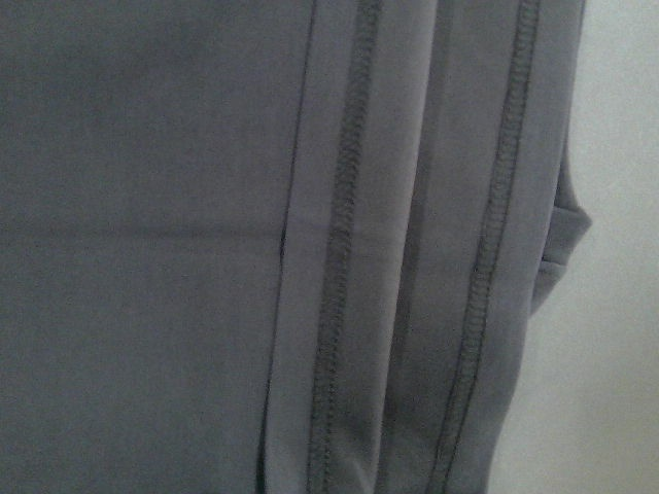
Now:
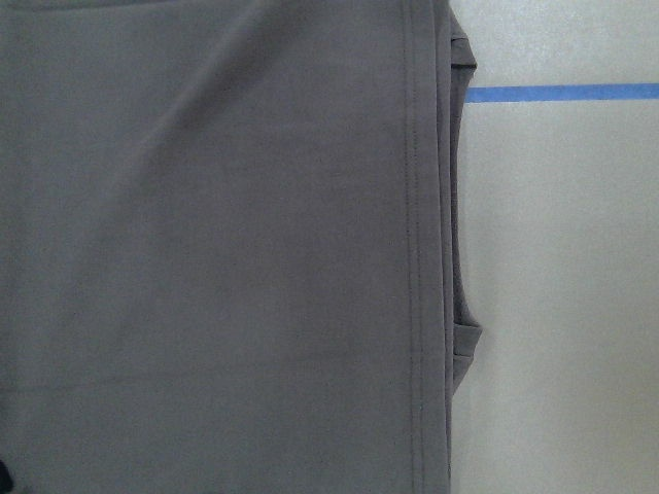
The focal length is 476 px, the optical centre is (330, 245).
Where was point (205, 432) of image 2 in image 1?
[16, 371]
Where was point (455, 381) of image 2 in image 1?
[530, 306]
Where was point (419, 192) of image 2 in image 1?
out of view
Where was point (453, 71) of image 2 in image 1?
out of view
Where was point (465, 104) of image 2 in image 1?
out of view
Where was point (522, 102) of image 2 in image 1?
out of view
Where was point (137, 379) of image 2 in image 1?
out of view
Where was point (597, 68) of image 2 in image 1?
out of view
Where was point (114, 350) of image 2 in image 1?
out of view
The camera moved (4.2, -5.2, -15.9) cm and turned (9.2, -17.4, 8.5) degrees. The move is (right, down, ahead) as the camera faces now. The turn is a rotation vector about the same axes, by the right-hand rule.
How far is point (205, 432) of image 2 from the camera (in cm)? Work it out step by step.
Same point in image 1: (16, 371)
Lens distortion: small
Corrected for the turn = (16, 371) rotated by (-9.2, 17.4, -8.5) degrees = (206, 467)
Disparity in y = 467 - 432 = 35 px
Pixels from centre = 467 - 245 = 222 px
Depth = (focal length × move down - pixels from centre × move ahead) / disparity = (476 × (-5.2) - 222 × (-15.9)) / 35 = (-2475.2 - (-3529.8)) / 35 = 1054.6 / 35 = 30.1 cm
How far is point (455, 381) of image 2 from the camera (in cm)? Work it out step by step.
Same point in image 1: (530, 306)
Lens distortion: small
Corrected for the turn = (530, 306) rotated by (-9.2, 17.4, -8.5) degrees = (759, 357)
Disparity in x = 759 - 455 = 304 px
Pixels from centre = 759 - 330 = 429 px
Depth = (focal length × move right - pixels from centre × move ahead) / disparity = (476 × 4.2 - 429 × (-15.9)) / 304 = (1999.2 - (-6821.1)) / 304 = 8820.3 / 304 = 29.0 cm
